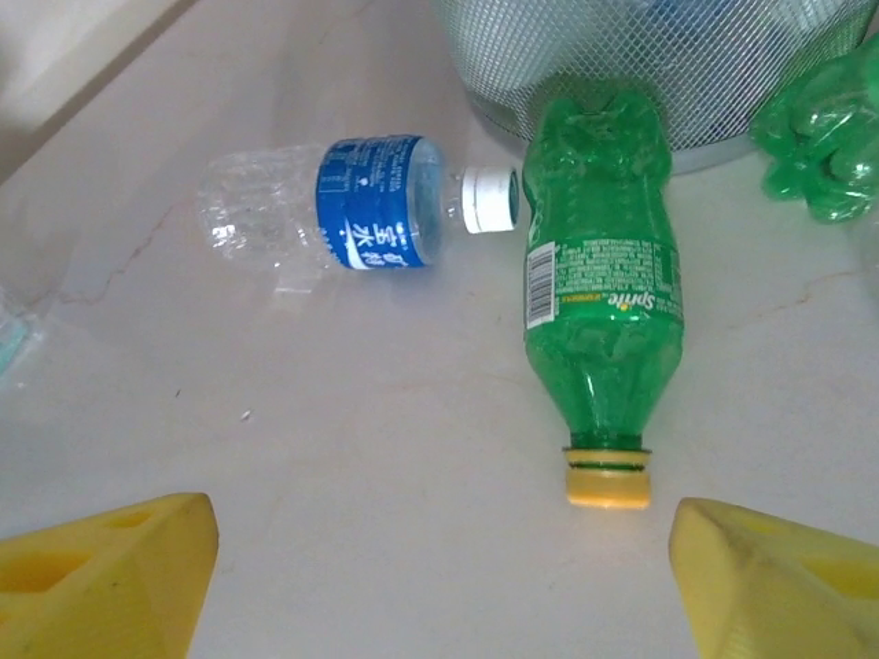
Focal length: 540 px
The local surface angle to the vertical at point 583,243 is 83°.
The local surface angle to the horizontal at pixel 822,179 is 86°.
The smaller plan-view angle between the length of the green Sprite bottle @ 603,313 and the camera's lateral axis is 83°.
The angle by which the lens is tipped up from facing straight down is 32°.
